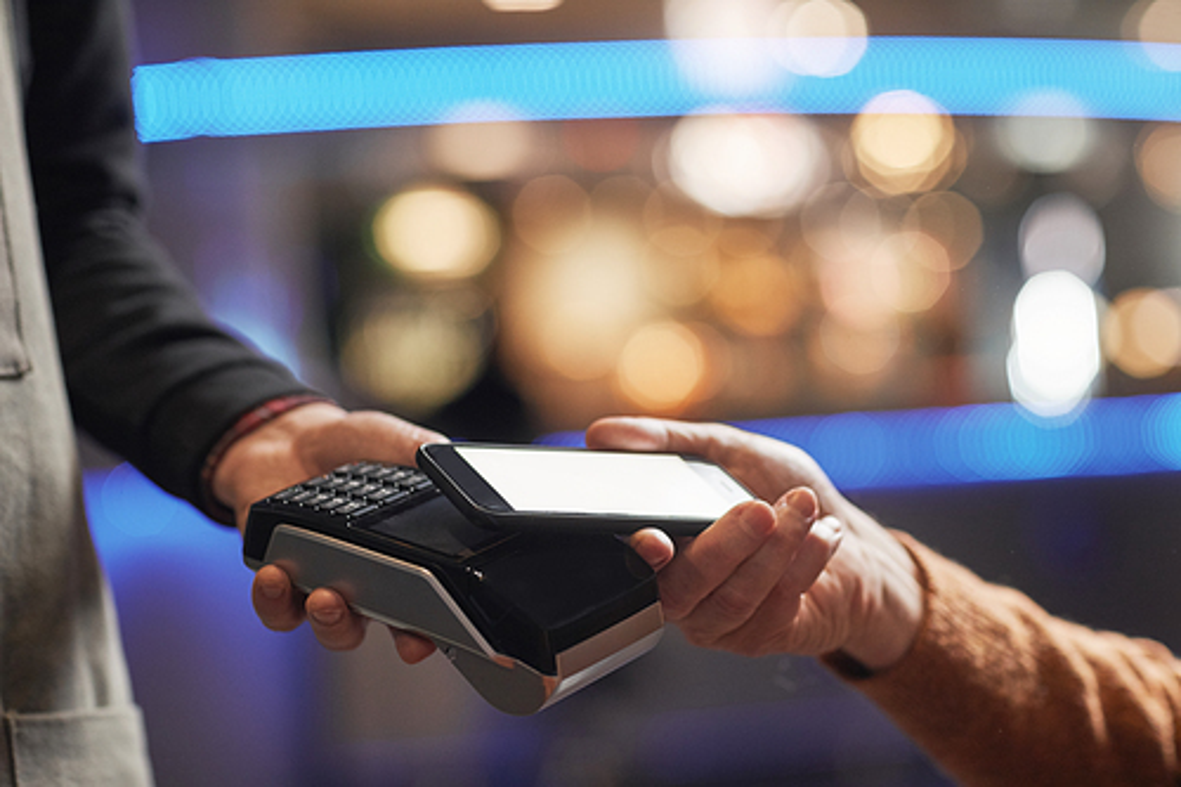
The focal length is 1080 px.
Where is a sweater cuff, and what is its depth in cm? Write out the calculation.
Position in the image: (235, 438)
Edge pixels: (201, 509), (289, 395)
Size in pixels = √((289 - 201)² + (509 - 395)²) = 144 px
Real size ≈ 7.1 cm
Depth = focal length × real size / size in pixels = 1080 × 7.1 / 144 = 53.2 cm
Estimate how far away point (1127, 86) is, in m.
0.727
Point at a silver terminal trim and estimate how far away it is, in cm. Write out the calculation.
Position in the image: (376, 584)
Edge pixels: (272, 537), (501, 655)
Size in pixels = √((501 - 272)² + (655 - 537)²) = 258 px
Real size ≈ 9.8 cm
Depth = focal length × real size / size in pixels = 1080 × 9.8 / 258 = 41.0 cm
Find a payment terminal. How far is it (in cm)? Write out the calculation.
Position in the image: (466, 582)
Edge pixels: (253, 506), (650, 648)
Size in pixels = √((650 - 253)² + (648 - 506)²) = 422 px
Real size ≈ 15.5 cm
Depth = focal length × real size / size in pixels = 1080 × 15.5 / 422 = 39.7 cm
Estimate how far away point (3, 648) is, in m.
0.465
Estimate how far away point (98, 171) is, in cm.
59.8
